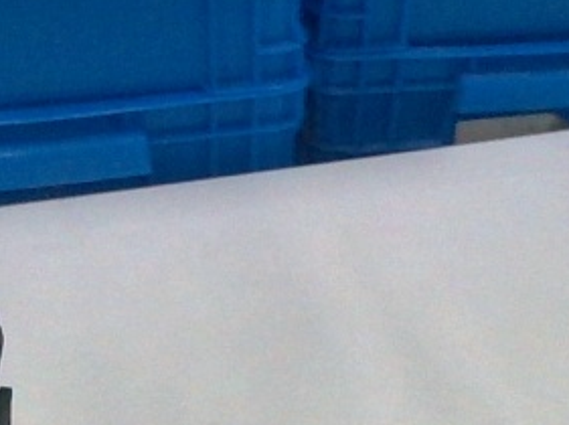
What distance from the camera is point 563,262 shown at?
0.455 metres

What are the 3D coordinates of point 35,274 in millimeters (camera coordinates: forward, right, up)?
(433, -131, -32)

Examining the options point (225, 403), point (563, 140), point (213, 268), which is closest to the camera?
point (225, 403)

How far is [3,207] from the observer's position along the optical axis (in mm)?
482

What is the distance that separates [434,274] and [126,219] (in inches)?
6.91

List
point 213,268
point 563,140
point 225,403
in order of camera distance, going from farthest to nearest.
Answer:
point 563,140 > point 213,268 > point 225,403

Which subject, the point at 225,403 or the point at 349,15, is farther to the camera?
the point at 349,15

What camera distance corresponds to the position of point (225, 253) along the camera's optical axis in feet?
1.475

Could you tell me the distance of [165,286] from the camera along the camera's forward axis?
0.430m

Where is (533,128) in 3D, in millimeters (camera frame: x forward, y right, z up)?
(604, 183, 63)

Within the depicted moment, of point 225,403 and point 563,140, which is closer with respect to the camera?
point 225,403

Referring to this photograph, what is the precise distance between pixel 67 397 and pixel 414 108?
0.317m

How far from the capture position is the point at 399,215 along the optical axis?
48.1 cm

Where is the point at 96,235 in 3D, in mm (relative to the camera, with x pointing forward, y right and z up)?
(460, -105, -12)

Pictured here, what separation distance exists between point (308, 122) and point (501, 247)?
176mm

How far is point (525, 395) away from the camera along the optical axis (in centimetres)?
37.3

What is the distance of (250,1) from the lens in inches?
18.26

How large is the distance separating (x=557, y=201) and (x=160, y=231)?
23.8 cm

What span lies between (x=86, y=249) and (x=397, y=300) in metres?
0.170

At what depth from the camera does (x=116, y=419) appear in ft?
1.180

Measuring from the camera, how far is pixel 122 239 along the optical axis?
0.457m

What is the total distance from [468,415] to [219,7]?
255 millimetres

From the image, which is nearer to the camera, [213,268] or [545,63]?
[213,268]
